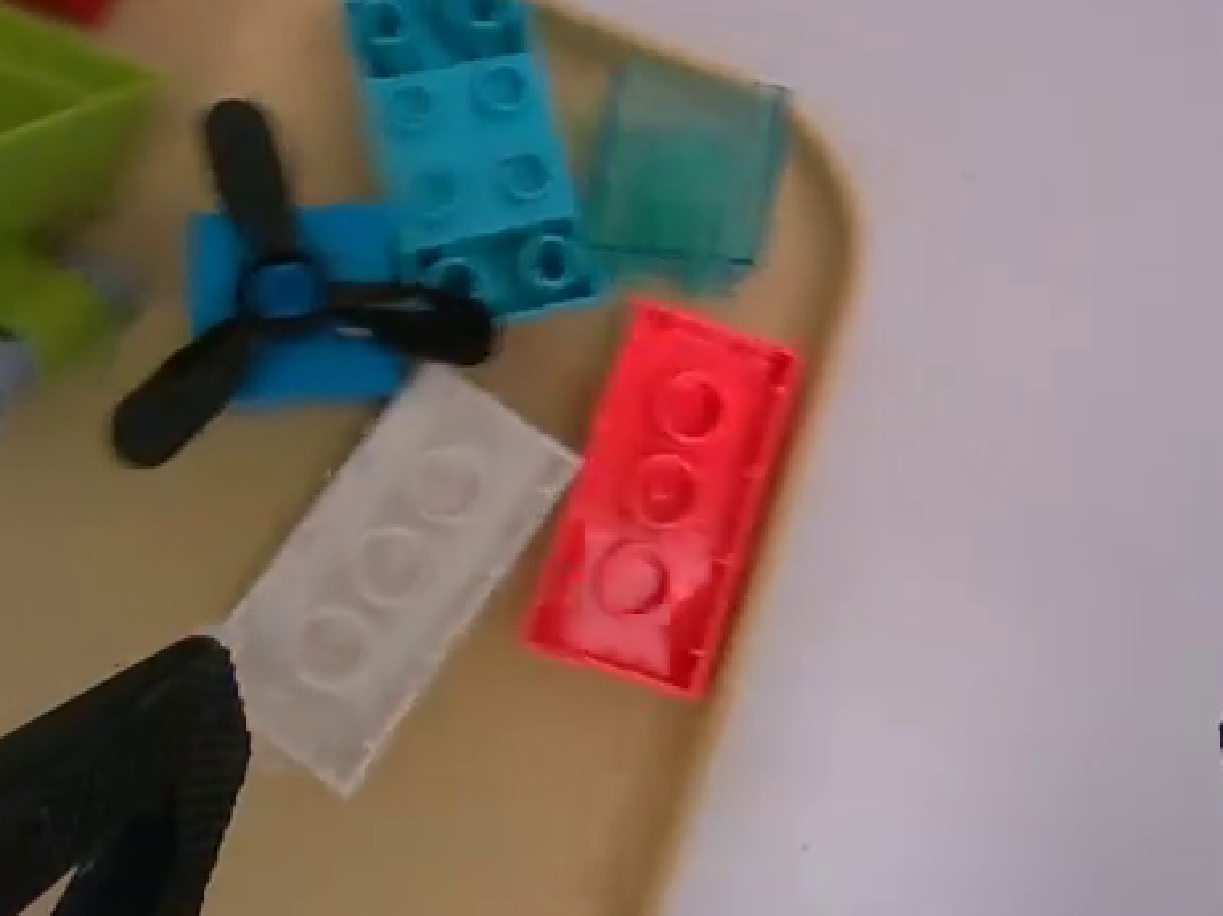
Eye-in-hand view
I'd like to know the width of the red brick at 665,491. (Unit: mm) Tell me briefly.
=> Close to 34 millimeters.
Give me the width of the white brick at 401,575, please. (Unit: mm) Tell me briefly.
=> Something like 33 millimeters.
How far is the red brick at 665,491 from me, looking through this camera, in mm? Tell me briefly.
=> Looks like 186 millimeters.
